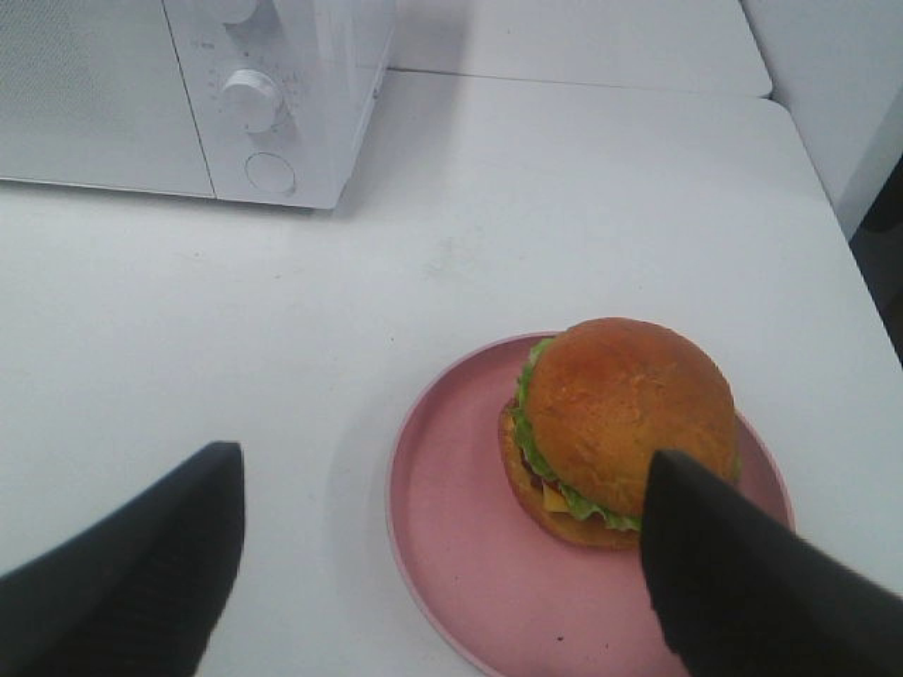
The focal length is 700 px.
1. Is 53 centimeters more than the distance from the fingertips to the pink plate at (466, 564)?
yes
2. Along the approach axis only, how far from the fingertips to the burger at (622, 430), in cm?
16.7 centimeters from the fingertips.
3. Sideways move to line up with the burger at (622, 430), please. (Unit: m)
Approximately 0.078 meters right.
